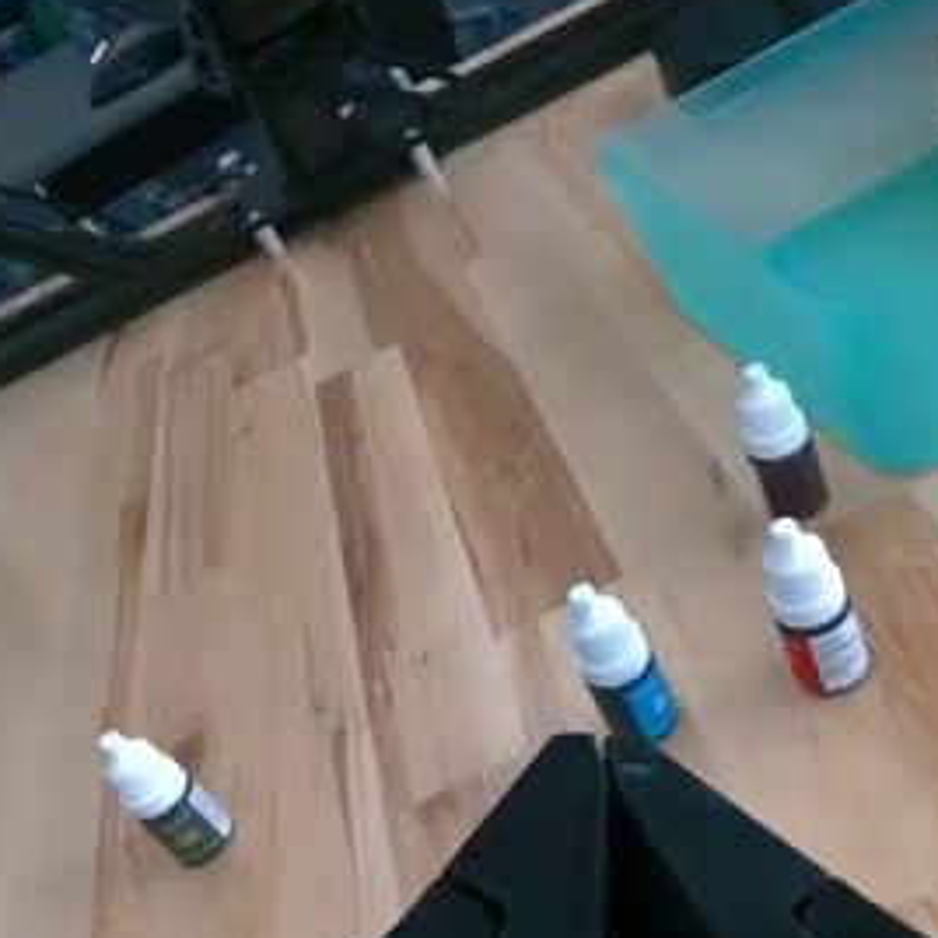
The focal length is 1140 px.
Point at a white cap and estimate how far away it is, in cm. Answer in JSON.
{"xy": [775, 428], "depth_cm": 31.1}
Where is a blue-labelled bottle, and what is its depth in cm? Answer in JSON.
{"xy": [617, 666], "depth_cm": 27.4}
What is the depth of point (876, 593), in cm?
29.8
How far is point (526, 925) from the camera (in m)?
0.067
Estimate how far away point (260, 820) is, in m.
0.332
